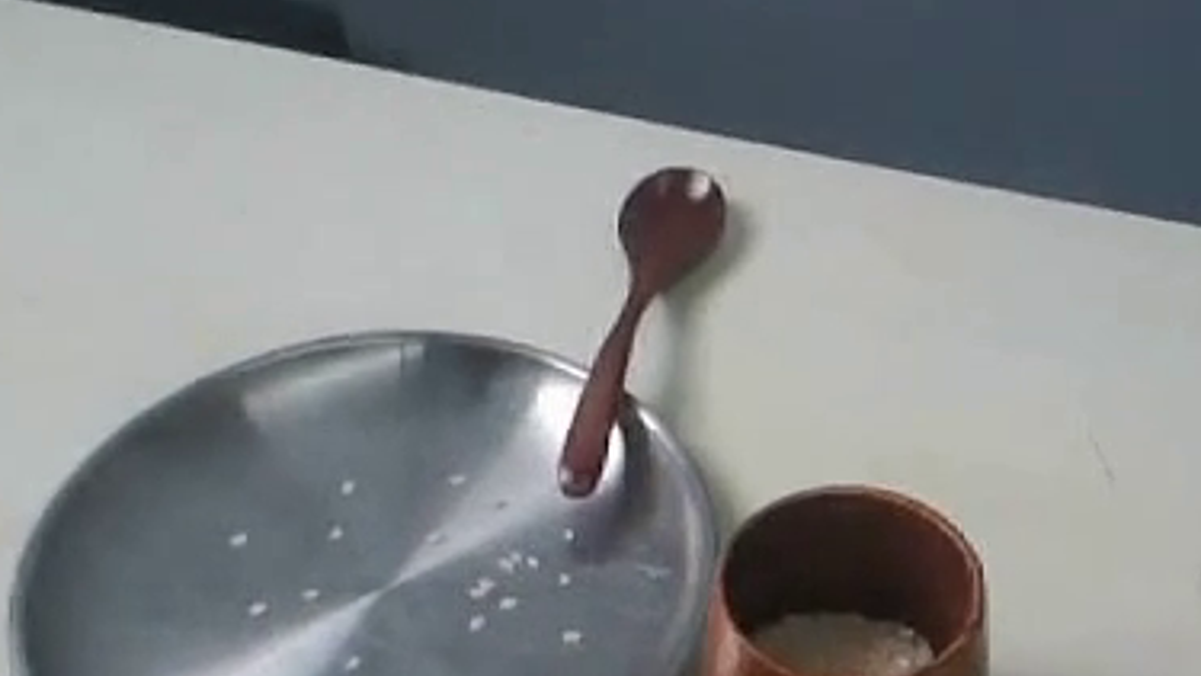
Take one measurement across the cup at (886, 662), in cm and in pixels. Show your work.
Actual size ≈ 6.8 cm
Opposite edges: (710, 645), (987, 672)
Size in the image = √((987 - 710)² + (672 - 645)²) = 278 px
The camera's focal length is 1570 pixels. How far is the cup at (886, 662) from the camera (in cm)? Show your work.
Distance from the camera = focal length × actual size / size in the image = 1570 × 6.8 / 278 = 38.4 cm
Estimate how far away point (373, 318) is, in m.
0.57
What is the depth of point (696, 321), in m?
0.57
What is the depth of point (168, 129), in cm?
64.8
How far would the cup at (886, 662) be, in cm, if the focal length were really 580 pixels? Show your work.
Distance from the camera = focal length × actual size / size in the image = 580 × 6.8 / 278 = 14.2 cm
